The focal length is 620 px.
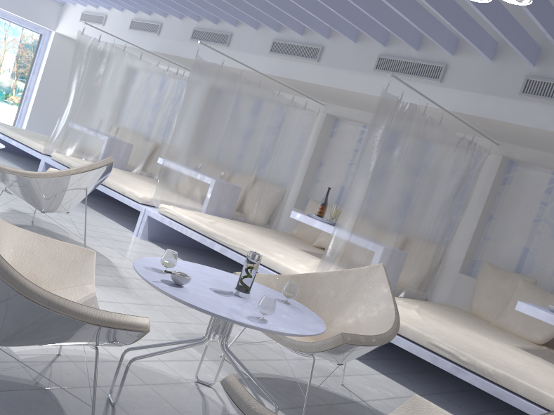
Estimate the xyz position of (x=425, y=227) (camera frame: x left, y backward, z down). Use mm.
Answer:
(-1279, -5407, 176)

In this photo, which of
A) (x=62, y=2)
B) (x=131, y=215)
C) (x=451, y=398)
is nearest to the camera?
(x=451, y=398)

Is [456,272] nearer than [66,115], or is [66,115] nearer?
[456,272]

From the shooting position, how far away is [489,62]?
512 centimetres

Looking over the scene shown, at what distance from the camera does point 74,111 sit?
759 cm

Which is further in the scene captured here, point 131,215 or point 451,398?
point 131,215

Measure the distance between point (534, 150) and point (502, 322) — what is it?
1.60 meters

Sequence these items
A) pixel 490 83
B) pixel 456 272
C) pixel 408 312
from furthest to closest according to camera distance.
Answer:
pixel 456 272 > pixel 490 83 > pixel 408 312

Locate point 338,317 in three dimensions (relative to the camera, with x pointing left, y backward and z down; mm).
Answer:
(-341, -3485, 612)

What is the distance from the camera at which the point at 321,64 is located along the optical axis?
626 centimetres

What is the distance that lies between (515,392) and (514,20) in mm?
2526

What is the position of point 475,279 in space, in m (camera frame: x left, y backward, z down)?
(-1.86, -5.90, 0.68)

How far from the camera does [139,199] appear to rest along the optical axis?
612cm

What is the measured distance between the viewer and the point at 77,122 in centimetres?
767

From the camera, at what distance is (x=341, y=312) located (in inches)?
138

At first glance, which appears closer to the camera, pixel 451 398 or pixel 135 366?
pixel 135 366

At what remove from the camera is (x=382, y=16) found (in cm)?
507

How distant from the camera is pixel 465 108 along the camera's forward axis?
518cm

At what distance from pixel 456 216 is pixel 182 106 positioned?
278cm

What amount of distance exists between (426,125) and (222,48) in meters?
3.16

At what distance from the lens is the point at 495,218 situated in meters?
6.09

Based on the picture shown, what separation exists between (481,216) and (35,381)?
4.68 meters

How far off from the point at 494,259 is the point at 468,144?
1.24 metres
